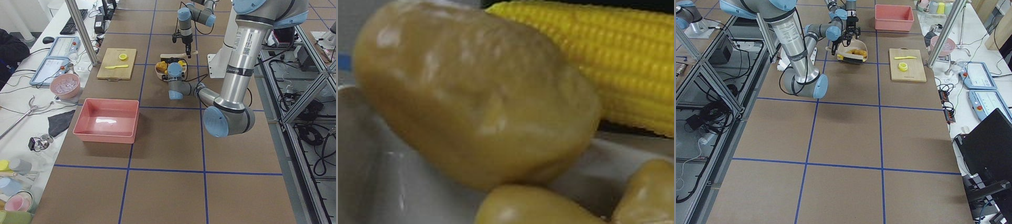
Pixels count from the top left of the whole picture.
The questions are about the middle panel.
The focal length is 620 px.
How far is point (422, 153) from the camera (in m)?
0.224
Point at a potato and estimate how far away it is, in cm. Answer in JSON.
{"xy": [472, 91], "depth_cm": 20.2}
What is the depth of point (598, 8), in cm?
23.8
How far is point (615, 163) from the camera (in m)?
0.259
